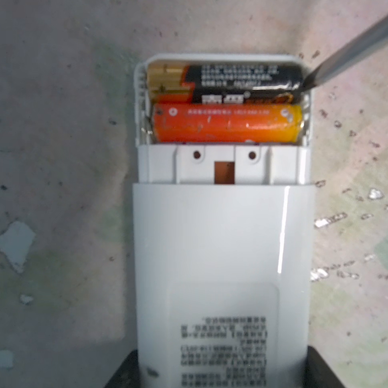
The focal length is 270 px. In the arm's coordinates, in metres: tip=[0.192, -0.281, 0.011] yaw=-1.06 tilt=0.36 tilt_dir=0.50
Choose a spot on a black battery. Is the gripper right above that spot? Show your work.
Black battery: pixel (245, 84)
Where the gripper would land: (217, 360)
Offset right in the image ≈ 0.009 m
Offset up in the image ≈ 0.083 m
Image right, in the arm's axes = (cos(yaw), sin(yaw)) = (cos(-1.06), sin(-1.06)) = (0.489, -0.872)
Image up, in the arm's axes = (-sin(yaw), cos(yaw)) = (0.872, 0.489)
Move = offset right × image right + offset up × image up = 0.009 × (0.489, -0.872) + 0.083 × (0.872, 0.489) = (0.077, 0.033) m
New position = tip + move = (0.192, -0.281) + (0.077, 0.033) = (0.269, -0.248) m
Length of the move = √(0.077² + 0.033²) = 0.084 m
Lined up (within 0.02 m)? 0.084 ≥ 0.02, so no
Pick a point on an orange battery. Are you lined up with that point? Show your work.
Orange battery: pixel (227, 123)
Where the gripper would land: (217, 360)
Offset right in the image ≈ 0.003 m
Offset up in the image ≈ 0.073 m
Image right, in the arm's axes = (cos(yaw), sin(yaw)) = (cos(-1.06), sin(-1.06)) = (0.489, -0.872)
Image up, in the arm's axes = (-sin(yaw), cos(yaw)) = (0.872, 0.489)
Move = offset right × image right + offset up × image up = 0.003 × (0.489, -0.872) + 0.073 × (0.872, 0.489) = (0.065, 0.033) m
New position = tip + move = (0.192, -0.281) + (0.065, 0.033) = (0.257, -0.248) m
Length of the move = √(0.065² + 0.033²) = 0.073 m
Lined up (within 0.02 m)? 0.073 ≥ 0.02, so no
